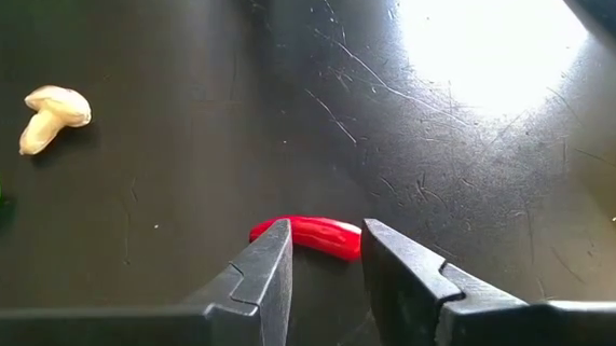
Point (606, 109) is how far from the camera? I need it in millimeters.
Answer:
roughly 292 mm
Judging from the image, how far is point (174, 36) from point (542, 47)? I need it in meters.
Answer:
roughly 0.322 m
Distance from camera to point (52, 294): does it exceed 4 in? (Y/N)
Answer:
Y
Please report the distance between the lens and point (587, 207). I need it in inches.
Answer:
roughly 8.9 in
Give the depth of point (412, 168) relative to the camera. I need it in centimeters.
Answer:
roughly 21.5 cm
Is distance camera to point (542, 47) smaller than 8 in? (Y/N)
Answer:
N
